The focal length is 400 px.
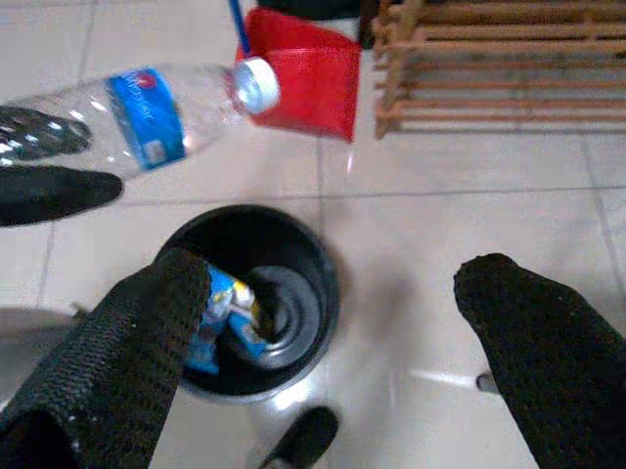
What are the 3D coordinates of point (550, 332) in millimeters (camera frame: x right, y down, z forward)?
(42, 18, 70)

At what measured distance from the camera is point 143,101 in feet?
0.673

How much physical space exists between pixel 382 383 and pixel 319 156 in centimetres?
43.2

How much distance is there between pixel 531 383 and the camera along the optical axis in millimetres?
73

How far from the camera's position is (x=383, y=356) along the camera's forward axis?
0.669 m

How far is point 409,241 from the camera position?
72.1 cm

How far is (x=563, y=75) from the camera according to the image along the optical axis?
770 mm

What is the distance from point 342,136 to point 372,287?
0.293 meters

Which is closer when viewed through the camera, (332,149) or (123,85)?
(123,85)

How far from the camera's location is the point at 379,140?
30.86 inches

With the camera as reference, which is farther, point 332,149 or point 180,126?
point 332,149

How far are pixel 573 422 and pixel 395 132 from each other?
30.13 inches

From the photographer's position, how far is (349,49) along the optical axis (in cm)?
82.1

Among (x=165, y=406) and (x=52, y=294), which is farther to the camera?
(x=52, y=294)

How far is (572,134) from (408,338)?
0.511 metres

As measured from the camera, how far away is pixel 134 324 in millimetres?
66

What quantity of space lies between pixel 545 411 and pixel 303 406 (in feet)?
2.113

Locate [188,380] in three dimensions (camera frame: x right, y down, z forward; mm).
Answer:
(-152, 181, 473)

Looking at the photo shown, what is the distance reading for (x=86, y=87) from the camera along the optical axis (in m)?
0.202

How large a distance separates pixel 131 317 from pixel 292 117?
714mm

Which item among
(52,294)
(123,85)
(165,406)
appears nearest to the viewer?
(165,406)

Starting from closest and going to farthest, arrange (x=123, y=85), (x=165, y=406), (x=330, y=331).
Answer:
(x=165, y=406) < (x=123, y=85) < (x=330, y=331)

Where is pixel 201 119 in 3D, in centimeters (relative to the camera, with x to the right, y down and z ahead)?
(-6.6, -6.4, 22.9)
